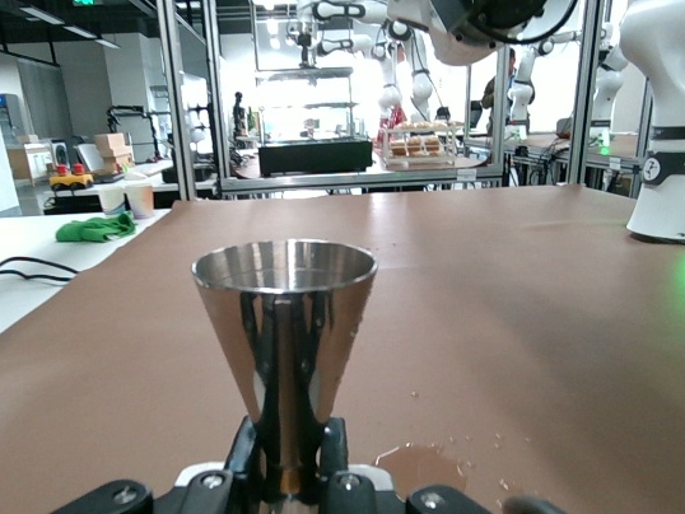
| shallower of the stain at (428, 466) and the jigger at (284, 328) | the jigger |
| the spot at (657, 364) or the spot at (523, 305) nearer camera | the spot at (657, 364) |
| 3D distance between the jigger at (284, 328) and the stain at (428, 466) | 26.6 centimeters |
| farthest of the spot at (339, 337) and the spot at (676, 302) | the spot at (676, 302) |
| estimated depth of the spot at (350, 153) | 213.3 centimeters |
